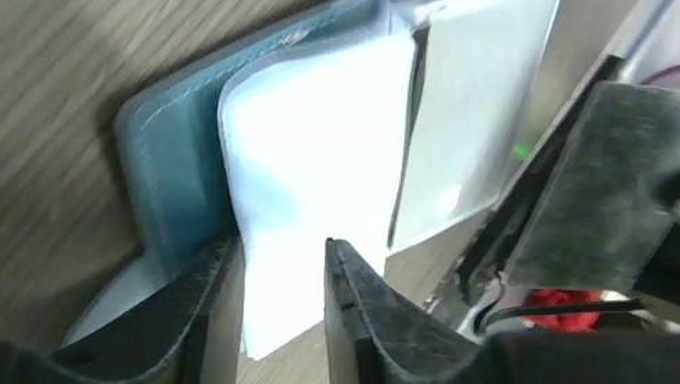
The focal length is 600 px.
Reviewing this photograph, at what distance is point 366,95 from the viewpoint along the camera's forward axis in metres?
0.14

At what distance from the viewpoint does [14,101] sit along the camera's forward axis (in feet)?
0.30

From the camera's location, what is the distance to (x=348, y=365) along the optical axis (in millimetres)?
86

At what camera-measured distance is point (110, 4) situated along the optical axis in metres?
0.10

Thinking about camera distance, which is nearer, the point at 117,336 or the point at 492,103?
the point at 117,336

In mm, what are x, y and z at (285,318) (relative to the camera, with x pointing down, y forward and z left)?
(37, 176, 16)

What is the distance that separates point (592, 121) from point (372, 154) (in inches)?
3.92

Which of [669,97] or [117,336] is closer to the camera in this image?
[117,336]

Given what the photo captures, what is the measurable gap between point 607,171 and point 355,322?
16.2 centimetres

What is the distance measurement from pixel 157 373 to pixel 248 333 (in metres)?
0.11

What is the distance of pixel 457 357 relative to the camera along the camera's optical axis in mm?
74

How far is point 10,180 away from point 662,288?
0.36 m

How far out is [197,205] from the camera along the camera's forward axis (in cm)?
13.1

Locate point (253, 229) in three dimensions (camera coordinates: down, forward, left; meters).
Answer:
(0.009, 0.144, 0.021)

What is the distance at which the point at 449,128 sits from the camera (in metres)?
0.18

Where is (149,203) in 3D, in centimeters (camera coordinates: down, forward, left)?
(0.2, 12.0, 3.9)

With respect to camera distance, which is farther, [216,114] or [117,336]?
[216,114]

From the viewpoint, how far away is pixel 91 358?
72 millimetres

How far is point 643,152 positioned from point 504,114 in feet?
0.18

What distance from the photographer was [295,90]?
0.419 feet

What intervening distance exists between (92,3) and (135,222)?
50 mm

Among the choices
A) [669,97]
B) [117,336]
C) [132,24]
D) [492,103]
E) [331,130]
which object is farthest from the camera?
[669,97]

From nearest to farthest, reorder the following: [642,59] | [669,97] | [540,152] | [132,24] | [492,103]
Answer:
[132,24] < [492,103] < [669,97] < [540,152] < [642,59]
